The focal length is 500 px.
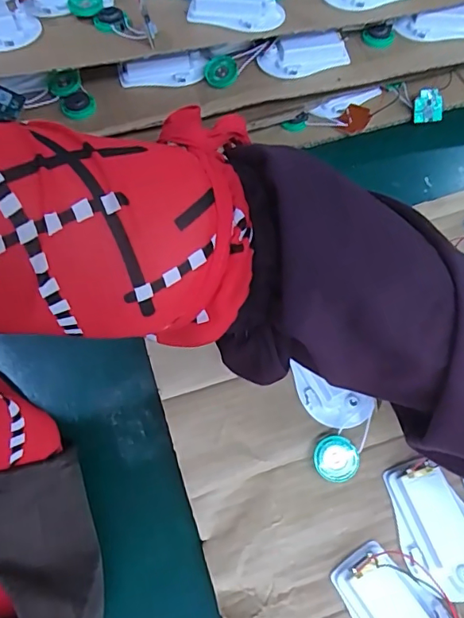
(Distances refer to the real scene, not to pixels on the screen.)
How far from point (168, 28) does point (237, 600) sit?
0.421 meters

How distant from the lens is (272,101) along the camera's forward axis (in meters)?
0.428

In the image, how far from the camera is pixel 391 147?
47.0cm

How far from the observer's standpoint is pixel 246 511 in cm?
31.7

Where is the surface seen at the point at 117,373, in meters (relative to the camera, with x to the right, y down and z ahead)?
(-0.085, 0.048, 0.369)

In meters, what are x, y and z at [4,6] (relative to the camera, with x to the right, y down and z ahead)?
(-0.181, -0.241, 0.395)

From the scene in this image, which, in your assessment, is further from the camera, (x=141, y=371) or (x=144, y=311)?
(x=141, y=371)

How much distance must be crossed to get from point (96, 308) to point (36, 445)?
96 millimetres

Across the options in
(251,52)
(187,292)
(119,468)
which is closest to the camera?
(187,292)

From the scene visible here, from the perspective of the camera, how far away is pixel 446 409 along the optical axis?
0.740ft

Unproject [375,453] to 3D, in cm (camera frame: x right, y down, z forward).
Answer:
(9.7, 9.8, 33.6)

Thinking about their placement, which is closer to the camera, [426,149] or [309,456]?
[309,456]

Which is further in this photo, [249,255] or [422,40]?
[422,40]

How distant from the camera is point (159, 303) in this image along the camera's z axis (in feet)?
0.630

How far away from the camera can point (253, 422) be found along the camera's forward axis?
340 millimetres

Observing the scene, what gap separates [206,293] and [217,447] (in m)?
0.163

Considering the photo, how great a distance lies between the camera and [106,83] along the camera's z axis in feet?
1.435

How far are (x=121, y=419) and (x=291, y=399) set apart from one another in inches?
4.80

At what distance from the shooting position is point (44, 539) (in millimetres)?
244

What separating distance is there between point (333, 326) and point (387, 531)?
0.181 meters

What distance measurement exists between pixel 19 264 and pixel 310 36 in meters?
0.356

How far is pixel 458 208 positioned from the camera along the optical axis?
426 millimetres

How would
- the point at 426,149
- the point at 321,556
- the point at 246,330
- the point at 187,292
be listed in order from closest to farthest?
1. the point at 187,292
2. the point at 246,330
3. the point at 321,556
4. the point at 426,149
